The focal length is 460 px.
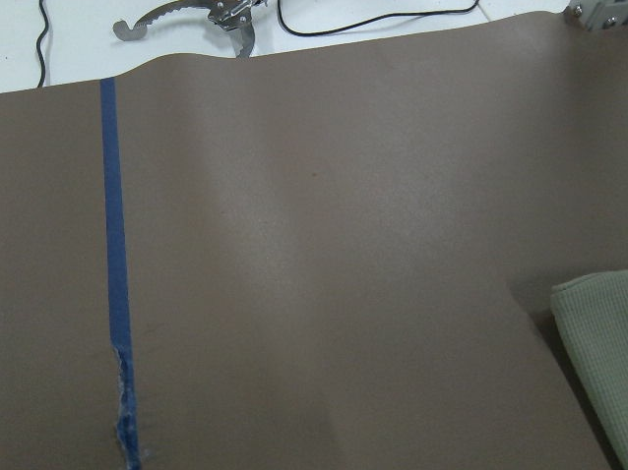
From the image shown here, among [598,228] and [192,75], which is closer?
[598,228]

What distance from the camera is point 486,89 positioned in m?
0.331

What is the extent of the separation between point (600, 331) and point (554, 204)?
0.272 ft

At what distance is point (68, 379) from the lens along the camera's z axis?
22.2 centimetres

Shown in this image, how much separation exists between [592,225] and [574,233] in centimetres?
1.4

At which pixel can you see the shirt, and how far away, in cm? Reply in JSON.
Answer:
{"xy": [594, 353], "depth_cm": 23.0}

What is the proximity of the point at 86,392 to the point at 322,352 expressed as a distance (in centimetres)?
11.6

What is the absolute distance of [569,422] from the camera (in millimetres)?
217

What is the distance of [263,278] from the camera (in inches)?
9.89

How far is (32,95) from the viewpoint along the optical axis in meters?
0.316

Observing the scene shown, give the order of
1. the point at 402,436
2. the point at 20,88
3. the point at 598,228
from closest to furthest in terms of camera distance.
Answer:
the point at 402,436, the point at 598,228, the point at 20,88

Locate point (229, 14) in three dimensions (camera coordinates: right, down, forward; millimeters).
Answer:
(-91, -239, 497)

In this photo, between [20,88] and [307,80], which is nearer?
[307,80]

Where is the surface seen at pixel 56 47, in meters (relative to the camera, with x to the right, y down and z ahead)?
(-0.281, -0.205, 0.499)

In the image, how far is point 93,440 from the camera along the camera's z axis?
209 millimetres

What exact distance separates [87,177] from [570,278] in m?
0.291

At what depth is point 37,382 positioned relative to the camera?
221 millimetres

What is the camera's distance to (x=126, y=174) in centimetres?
28.5
